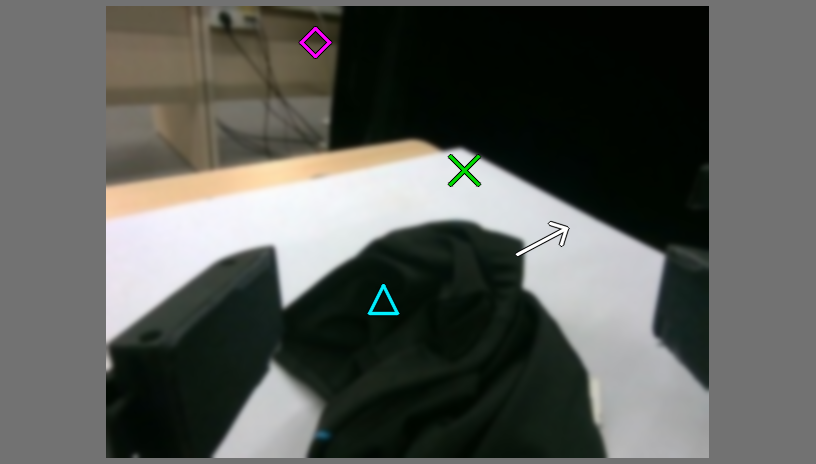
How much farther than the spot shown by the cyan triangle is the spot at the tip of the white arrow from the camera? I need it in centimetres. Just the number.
22.5

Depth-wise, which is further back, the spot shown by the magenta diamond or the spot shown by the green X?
spot shown by the magenta diamond

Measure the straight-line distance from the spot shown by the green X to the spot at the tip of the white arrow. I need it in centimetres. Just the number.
17.5

